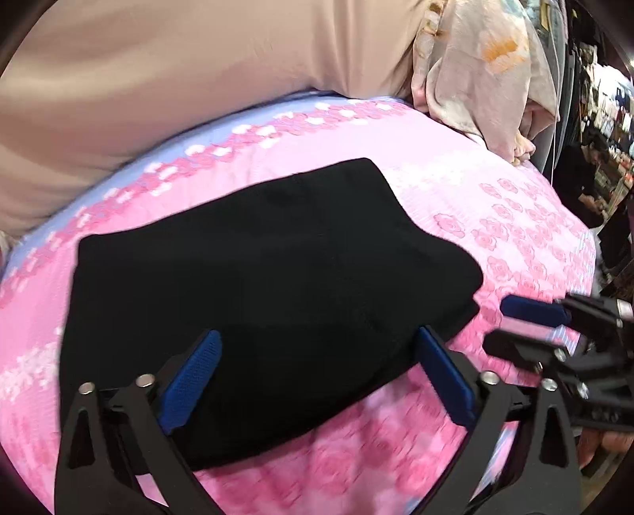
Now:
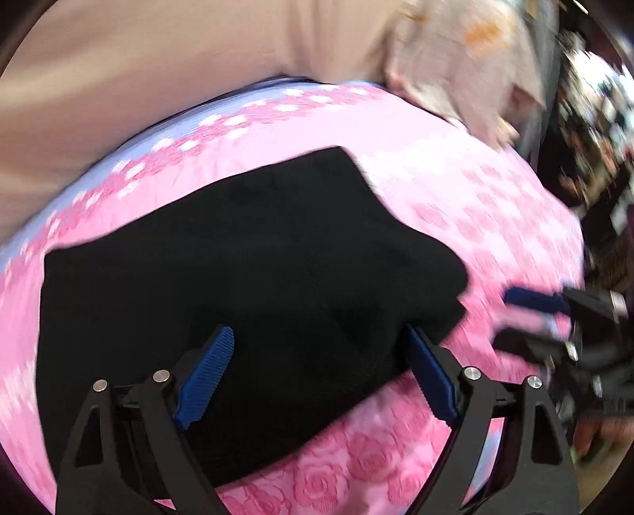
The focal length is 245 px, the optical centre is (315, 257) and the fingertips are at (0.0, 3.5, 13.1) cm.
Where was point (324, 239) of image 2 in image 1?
[353, 240]
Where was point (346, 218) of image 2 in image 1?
[373, 222]
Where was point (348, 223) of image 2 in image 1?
[374, 226]
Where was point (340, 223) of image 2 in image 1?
[367, 226]
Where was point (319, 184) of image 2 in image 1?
[349, 192]
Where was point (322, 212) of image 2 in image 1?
[352, 216]
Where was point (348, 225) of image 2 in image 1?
[373, 228]
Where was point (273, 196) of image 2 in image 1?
[302, 201]
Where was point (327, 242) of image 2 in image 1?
[355, 243]
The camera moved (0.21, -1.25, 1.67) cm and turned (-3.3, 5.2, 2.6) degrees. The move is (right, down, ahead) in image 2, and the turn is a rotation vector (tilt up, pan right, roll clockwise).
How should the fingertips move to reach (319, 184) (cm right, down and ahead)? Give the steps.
Same point in image 1: (349, 192)
Lens distortion: small
With the camera's turn undone = (349, 192) rotated by (3.3, -5.2, -2.6) degrees = (324, 176)
Parallax in y = 176 - 184 = -8 px, too small to triangulate
Depth ≈ 17.0 cm
Right of the camera = (x - centre x) · depth / focal length = (319 - 315) · 17.0 / 245 = 0.3 cm
Down from the camera = (y - centre y) · depth / focal length = (184 - 257) · 17.0 / 245 = -5.1 cm
From the fingertips = (right, down, depth) - fingertips = (0.3, -5.1, 17.0) - (0.0, 3.5, 13.1) = (0.3, -8.6, 3.9) cm
Would the fingertips close on that exact spot? no
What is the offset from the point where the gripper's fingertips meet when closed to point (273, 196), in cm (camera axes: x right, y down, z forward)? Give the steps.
Same point in image 1: (302, 201)
Lens distortion: too large to triangulate
Depth ≈ 16.4 cm
Right of the camera ≈ -2.9 cm
Down from the camera ≈ -4.3 cm
From the fingertips = (right, down, depth) - fingertips = (-2.9, -4.3, 16.4) - (0.0, 3.5, 13.1) = (-2.9, -7.8, 3.3) cm
Would the fingertips close on that exact spot? no
